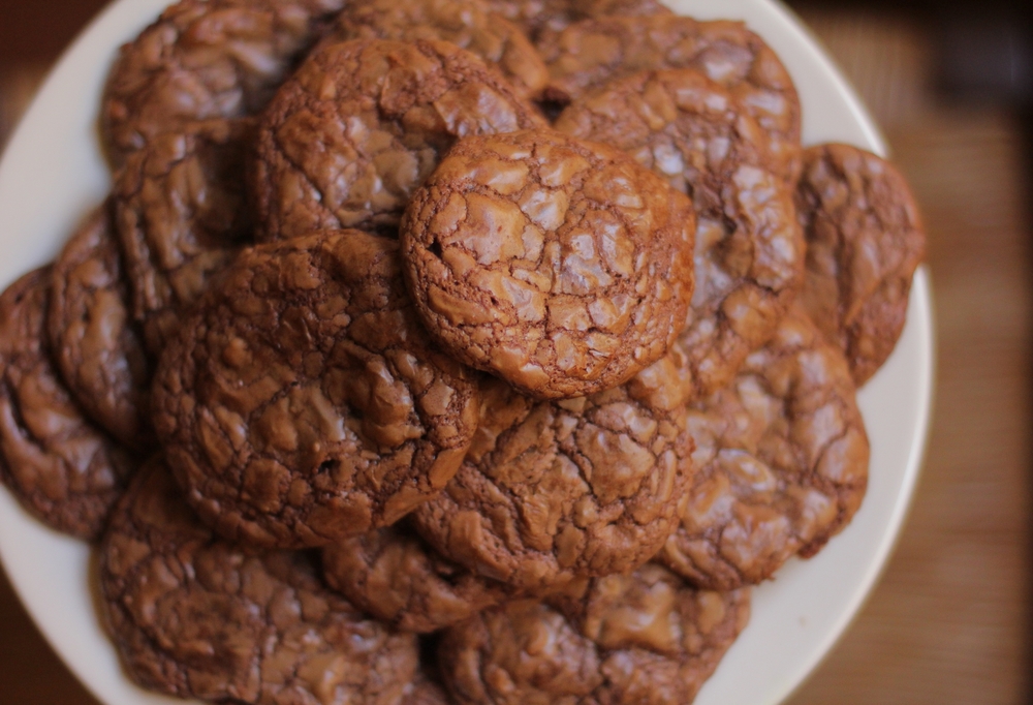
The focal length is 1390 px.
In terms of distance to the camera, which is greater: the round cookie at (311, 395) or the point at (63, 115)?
I think the point at (63, 115).
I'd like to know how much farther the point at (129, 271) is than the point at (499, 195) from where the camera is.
by 52 millimetres
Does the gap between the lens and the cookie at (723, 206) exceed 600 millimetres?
no
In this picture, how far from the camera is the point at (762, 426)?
About 350 millimetres.
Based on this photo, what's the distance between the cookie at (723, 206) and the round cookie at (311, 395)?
Around 110 millimetres, point to point.
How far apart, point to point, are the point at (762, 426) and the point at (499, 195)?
Looks like 102 millimetres.
